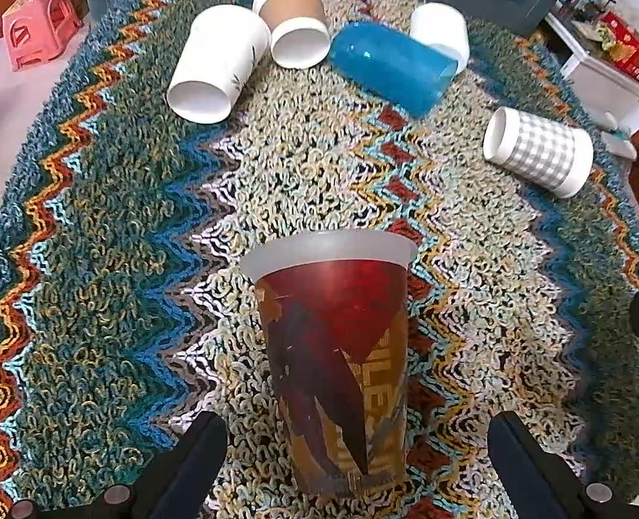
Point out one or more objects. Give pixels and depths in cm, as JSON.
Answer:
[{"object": "shaggy zigzag cloth", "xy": [110, 250], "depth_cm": 21.9}]

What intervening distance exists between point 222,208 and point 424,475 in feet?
0.696

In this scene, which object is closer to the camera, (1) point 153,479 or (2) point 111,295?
(1) point 153,479

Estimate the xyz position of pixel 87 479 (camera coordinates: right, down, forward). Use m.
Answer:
(-0.139, 0.118, 0.157)

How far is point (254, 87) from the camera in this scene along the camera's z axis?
301 millimetres

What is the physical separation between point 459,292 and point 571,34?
1.732m

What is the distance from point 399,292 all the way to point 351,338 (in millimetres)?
32

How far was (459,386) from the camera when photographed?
0.217 m

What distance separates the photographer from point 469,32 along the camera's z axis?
433 millimetres

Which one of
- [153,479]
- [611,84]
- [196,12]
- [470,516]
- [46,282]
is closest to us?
[153,479]

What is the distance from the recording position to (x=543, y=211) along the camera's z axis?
0.300 m

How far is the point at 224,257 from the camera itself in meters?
0.230

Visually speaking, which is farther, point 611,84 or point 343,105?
point 611,84

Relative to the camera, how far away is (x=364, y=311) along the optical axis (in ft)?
0.490

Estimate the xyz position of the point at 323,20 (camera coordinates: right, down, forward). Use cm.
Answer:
(-0.2, -21.8, 29.0)

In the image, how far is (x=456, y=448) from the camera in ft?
0.651

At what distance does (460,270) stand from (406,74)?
0.537 feet

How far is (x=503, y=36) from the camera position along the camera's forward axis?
1.494ft
